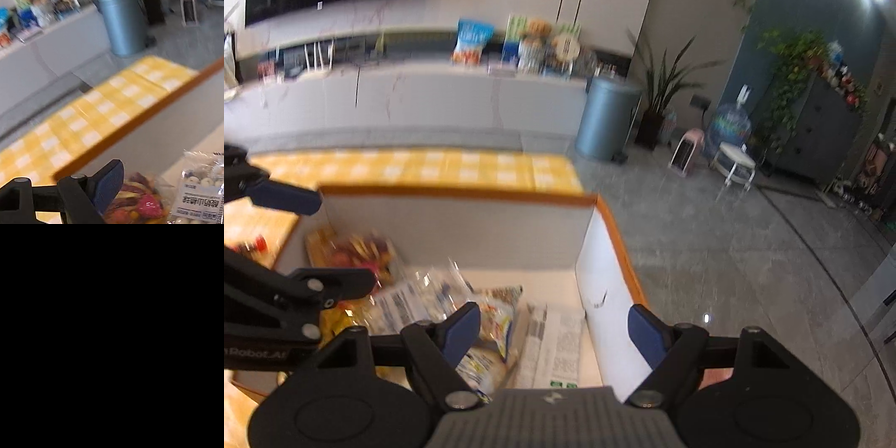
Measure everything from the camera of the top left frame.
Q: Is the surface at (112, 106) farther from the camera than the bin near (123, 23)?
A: No
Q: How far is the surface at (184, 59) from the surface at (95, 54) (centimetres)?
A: 57.5cm
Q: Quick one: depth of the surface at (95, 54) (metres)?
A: 1.629m
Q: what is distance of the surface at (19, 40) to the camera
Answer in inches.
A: 57.4in
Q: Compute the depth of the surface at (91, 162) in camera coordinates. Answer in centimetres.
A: 25.9cm
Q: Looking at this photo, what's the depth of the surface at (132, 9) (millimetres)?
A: 1401mm
